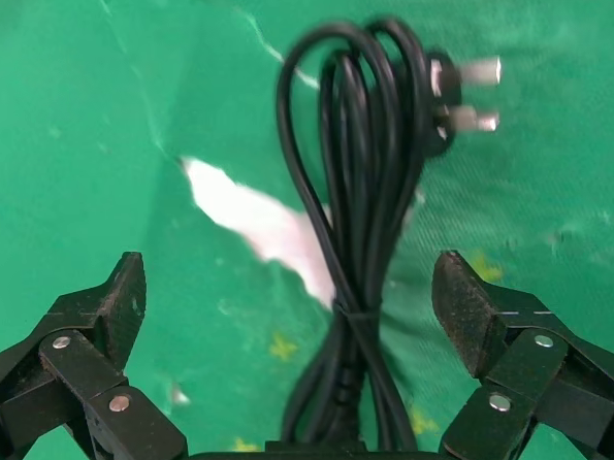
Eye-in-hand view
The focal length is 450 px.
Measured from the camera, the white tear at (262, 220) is 20.5 centimetres away.
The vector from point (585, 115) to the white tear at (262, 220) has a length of 12.8 centimetres.
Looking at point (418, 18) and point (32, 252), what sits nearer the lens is point (418, 18).
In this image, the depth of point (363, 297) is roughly 17.6 centimetres.
